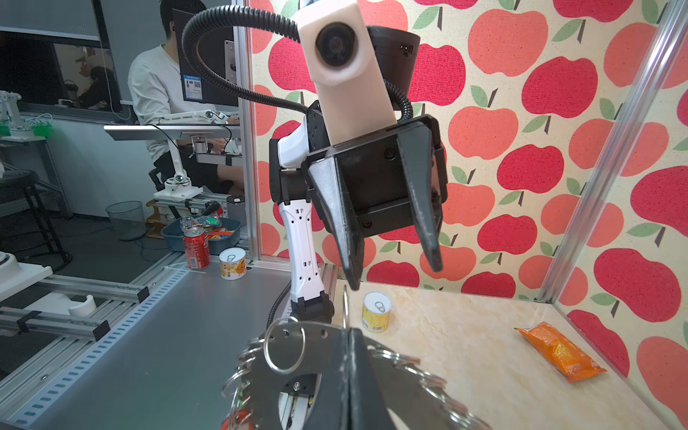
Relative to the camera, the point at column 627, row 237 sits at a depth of 624 millimeters.
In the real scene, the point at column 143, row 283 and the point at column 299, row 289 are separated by 546 millimeters, point to point.
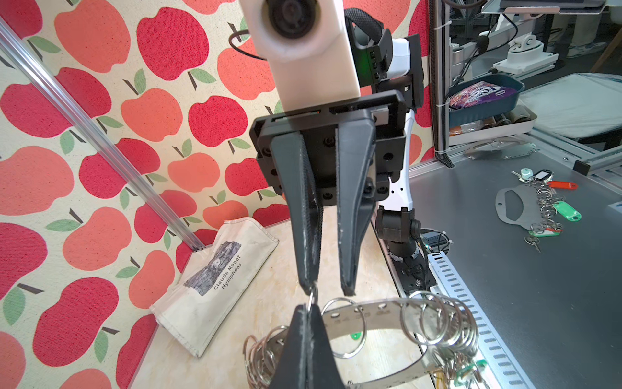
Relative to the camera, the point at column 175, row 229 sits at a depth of 874 millimeters.
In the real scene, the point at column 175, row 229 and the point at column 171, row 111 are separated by 440 millimeters, point to point.
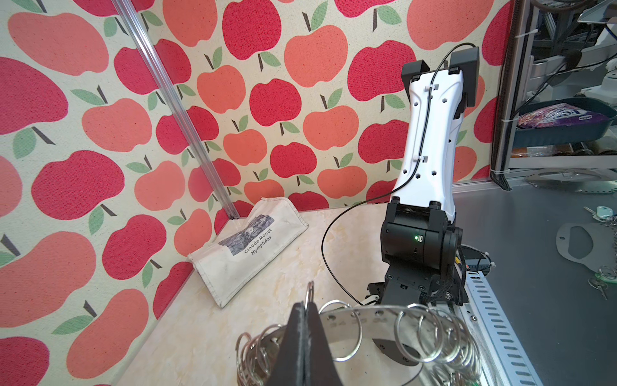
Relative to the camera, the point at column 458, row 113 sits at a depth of 349 millimeters.
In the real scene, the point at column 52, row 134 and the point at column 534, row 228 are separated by 1167 millimeters, point to point.
